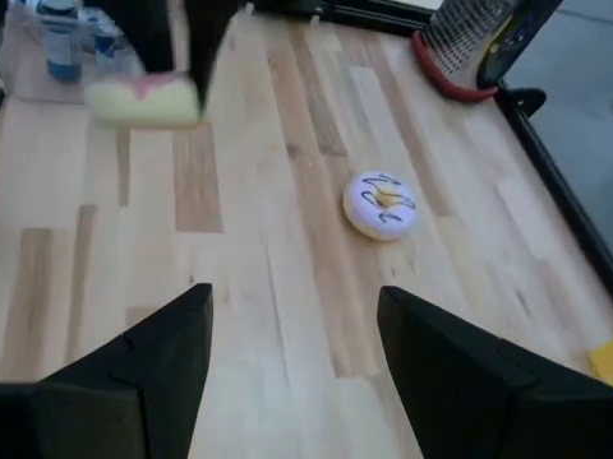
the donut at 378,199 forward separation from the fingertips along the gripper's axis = 0.342 m
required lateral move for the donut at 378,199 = Right
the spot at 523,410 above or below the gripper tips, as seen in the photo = Below
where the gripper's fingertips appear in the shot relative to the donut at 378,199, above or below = Below
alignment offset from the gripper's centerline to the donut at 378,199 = 0.120 m to the right and 0.069 m down
